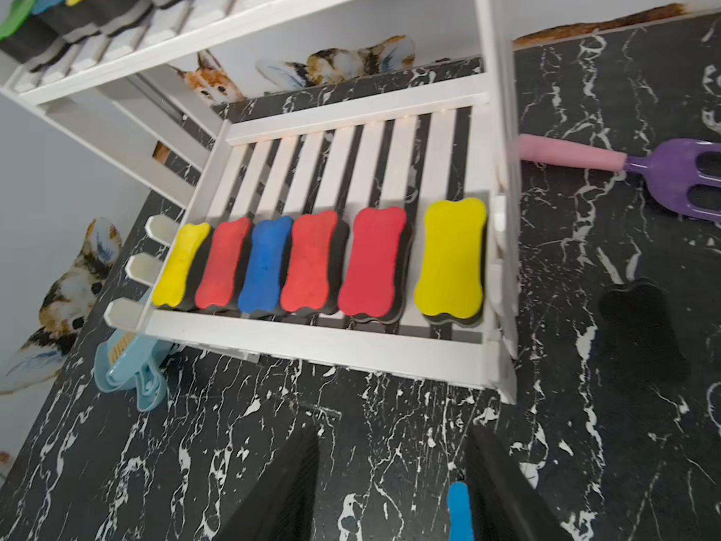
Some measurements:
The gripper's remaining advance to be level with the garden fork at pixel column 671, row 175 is 24 centimeters.
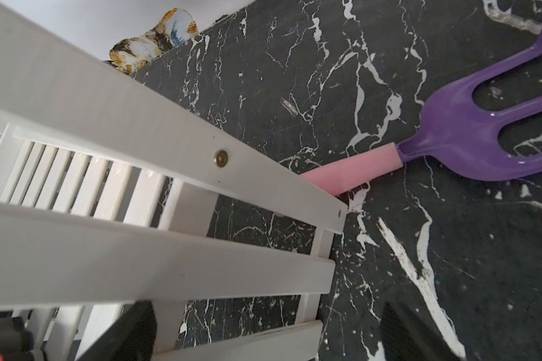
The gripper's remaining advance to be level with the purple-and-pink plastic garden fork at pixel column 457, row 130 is 11 centimeters.
